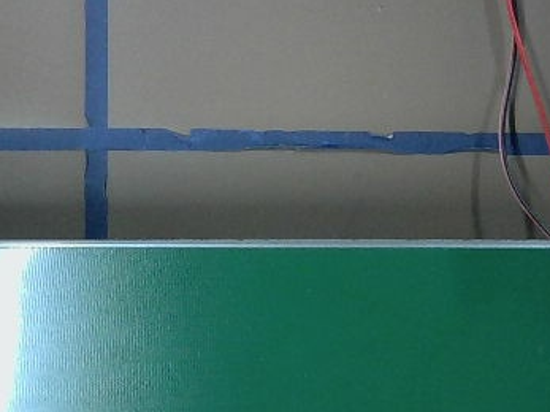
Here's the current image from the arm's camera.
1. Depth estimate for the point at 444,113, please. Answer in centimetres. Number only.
32.1
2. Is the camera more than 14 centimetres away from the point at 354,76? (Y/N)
Y.
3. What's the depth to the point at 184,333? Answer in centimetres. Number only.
26.5
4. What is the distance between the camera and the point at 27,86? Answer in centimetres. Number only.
33.8
